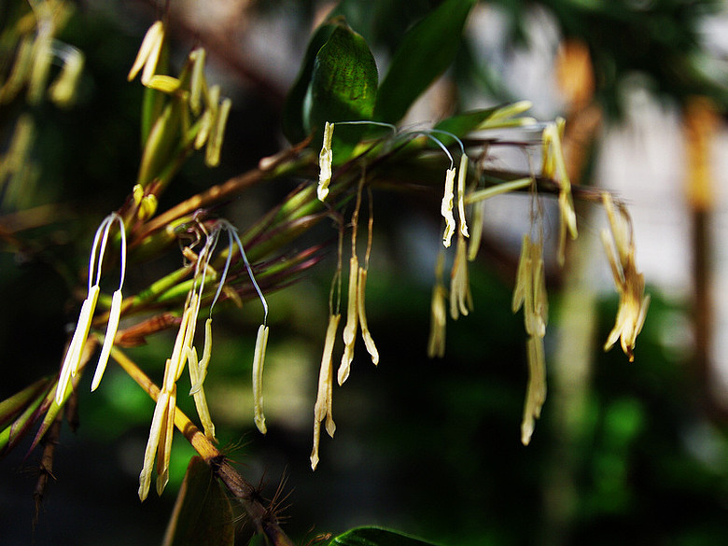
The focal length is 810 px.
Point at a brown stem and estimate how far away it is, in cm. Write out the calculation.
Location: (214, 459)
Edge pixels: (115, 347), (288, 545)
Size in the image = √((288 − 115)² + (545 − 347)²) = 263 px
Actual size ≈ 1.6 cm
Depth = focal length × actual size ÷ size in the image = 810 × 1.6 ÷ 263 = 4.9 cm
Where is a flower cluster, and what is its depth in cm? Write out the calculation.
Location: (623, 279)
Edge pixels: (609, 193), (633, 359)
Size in the image = √((633 − 609)² + (359 − 193)²) = 168 px
Actual size ≈ 1.2 cm
Depth = focal length × actual size ÷ size in the image = 810 × 1.2 ÷ 168 = 5.8 cm
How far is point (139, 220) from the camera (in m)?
0.06
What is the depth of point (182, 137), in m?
0.07
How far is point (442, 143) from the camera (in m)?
0.06
